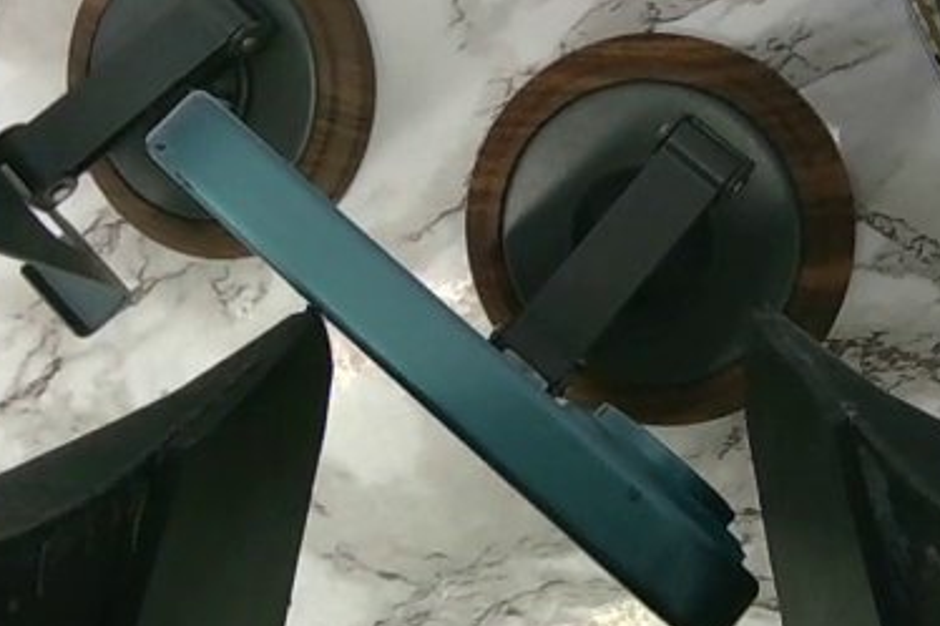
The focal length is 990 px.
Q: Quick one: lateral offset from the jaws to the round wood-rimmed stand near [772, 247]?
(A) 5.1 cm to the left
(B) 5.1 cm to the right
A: B
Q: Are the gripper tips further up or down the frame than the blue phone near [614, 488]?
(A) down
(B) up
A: B
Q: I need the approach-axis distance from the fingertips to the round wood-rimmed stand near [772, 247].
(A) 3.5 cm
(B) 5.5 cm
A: B
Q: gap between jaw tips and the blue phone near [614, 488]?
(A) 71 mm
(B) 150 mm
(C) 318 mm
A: A
